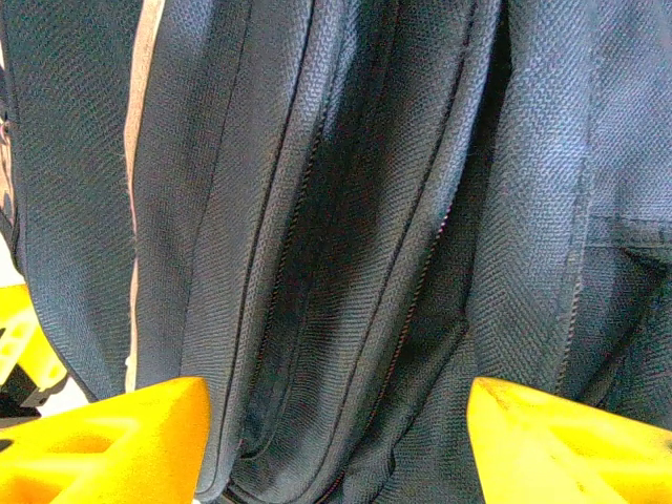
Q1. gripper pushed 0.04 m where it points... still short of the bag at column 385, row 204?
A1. No

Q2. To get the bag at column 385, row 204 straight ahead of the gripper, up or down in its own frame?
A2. Up

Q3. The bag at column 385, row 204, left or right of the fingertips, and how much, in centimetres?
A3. 1.0 cm right

